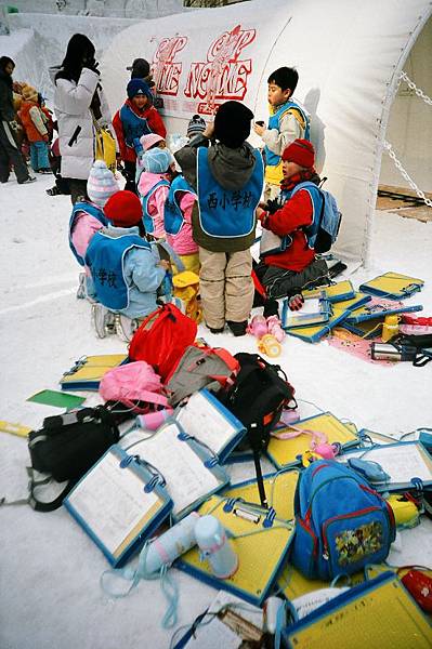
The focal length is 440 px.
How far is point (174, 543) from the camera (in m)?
1.822
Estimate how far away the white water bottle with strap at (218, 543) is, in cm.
166.1
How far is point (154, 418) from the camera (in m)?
2.457
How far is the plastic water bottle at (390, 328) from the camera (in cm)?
341.8
